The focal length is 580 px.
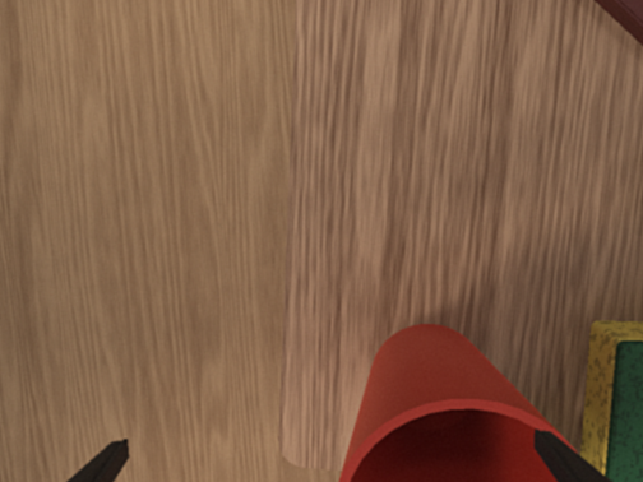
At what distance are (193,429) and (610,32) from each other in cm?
26.5

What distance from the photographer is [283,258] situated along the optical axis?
27.4 centimetres

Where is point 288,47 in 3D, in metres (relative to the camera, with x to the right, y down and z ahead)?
(-0.014, -0.086, 0.259)

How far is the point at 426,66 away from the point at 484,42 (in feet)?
0.087

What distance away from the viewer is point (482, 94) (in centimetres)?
25.5

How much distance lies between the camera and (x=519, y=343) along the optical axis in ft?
0.889

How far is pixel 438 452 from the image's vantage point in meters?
0.261

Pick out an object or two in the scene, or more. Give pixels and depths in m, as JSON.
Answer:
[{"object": "cup", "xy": [447, 450], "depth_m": 0.260}]

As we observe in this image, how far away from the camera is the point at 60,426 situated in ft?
0.975

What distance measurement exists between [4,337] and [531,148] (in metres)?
0.266

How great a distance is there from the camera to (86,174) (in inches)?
10.84

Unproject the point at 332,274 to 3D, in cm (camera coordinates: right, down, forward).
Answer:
(0.5, 1.6, 27.3)

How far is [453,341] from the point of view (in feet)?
0.787

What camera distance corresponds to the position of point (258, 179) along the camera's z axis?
0.883 feet

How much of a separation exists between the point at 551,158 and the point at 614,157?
27 mm
